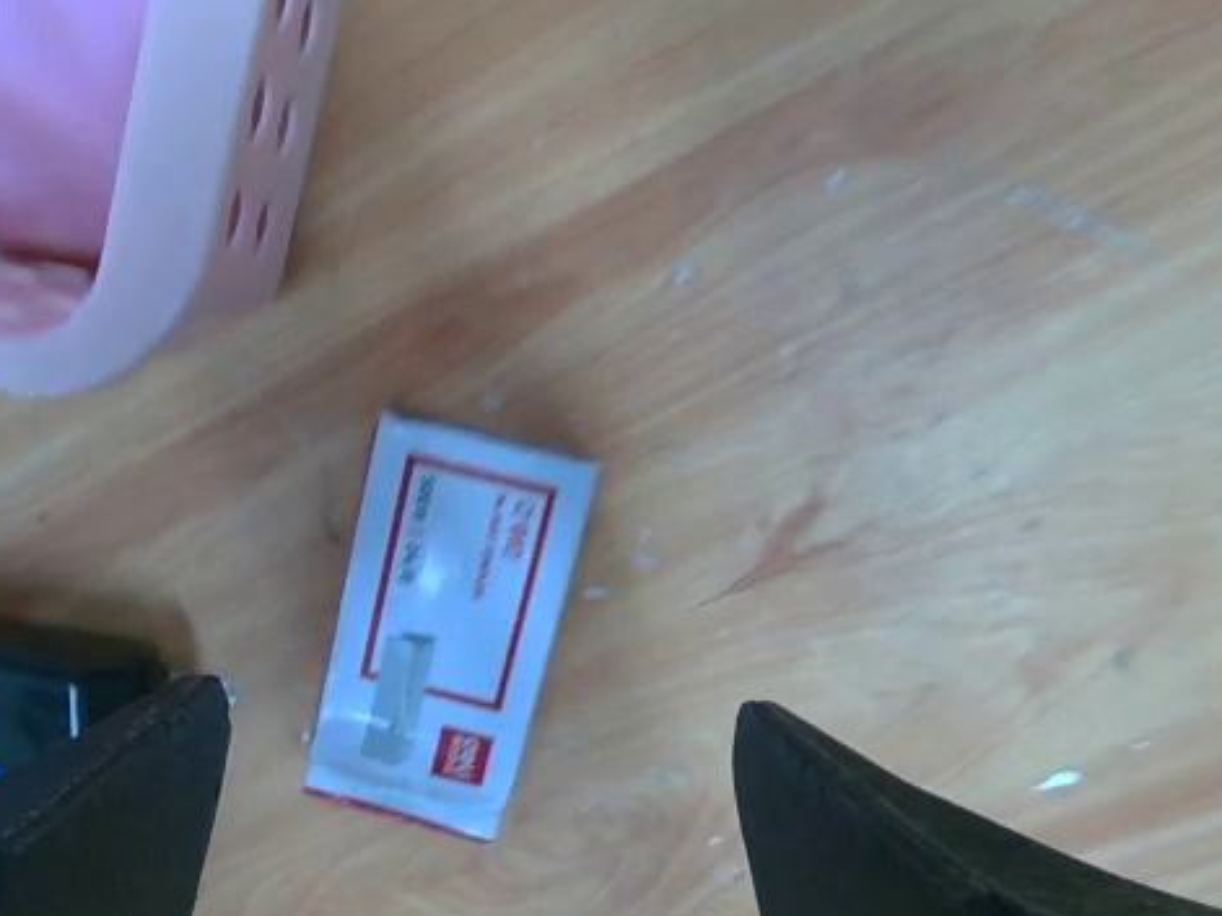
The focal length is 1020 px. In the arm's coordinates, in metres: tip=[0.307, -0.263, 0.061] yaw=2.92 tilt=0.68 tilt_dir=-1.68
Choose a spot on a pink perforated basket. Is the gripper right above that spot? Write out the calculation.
Pink perforated basket: at (242, 27)
Where the gripper would land: (496, 652)
Offset right in the picture ~ -0.019 m
Offset up in the picture ~ 0.080 m
Picture right, in the arm's axes = (cos(yaw), sin(yaw)) = (cos(2.92), sin(2.92)) = (-0.976, 0.220)
Picture up, in the arm's axes = (-sin(yaw), cos(yaw)) = (-0.220, -0.976)
Move = offset right * picture right + offset up * picture up = -0.019 * (-0.976, 0.220) + 0.080 * (-0.220, -0.976) = (0.001, -0.082) m
New position = tip + move = (0.307, -0.263) + (0.001, -0.082) = (0.308, -0.345) m
Length of the move = sqrt(0.001**2 + (-0.082)**2) = 0.082 m
Lined up (within 0.02 m)? 0.082 >= 0.02, so no
